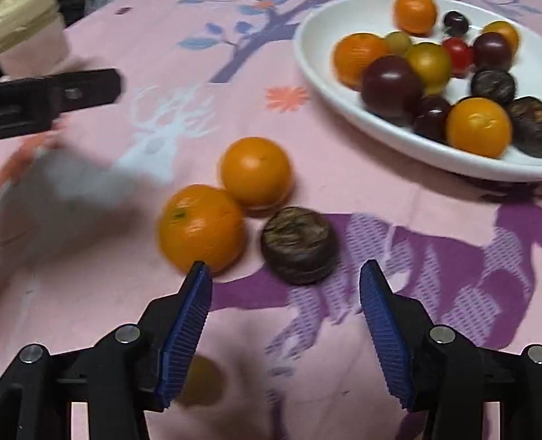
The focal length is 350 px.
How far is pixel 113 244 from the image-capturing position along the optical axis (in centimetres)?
18.0

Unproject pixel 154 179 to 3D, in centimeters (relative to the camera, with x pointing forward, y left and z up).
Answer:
(20.5, 7.3, 2.4)

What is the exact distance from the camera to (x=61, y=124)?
25.1cm

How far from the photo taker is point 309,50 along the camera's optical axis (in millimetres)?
227

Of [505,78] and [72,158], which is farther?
[72,158]

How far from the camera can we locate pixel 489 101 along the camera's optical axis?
13.9cm

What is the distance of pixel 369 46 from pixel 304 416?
218 mm

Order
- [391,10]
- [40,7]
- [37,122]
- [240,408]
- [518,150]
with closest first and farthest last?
[37,122]
[240,408]
[518,150]
[40,7]
[391,10]

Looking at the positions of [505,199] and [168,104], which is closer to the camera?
[505,199]

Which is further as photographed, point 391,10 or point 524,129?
point 391,10

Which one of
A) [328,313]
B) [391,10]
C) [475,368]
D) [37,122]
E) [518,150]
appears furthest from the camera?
[391,10]

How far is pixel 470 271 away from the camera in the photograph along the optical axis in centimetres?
14.5

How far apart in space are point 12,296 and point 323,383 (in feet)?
0.597

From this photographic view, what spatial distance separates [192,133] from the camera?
0.224 metres

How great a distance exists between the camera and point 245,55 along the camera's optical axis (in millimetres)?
278

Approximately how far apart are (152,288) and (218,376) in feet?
0.183

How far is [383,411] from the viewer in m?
0.119

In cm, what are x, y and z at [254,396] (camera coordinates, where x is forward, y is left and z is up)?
(13.0, 0.7, -7.4)

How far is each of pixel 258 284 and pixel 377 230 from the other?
0.064 m

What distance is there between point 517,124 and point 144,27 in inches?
15.67

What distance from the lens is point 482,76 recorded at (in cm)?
19.5

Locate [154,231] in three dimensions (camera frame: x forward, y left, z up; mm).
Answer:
(183, 64, -7)

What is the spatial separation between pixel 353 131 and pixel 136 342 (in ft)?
0.587
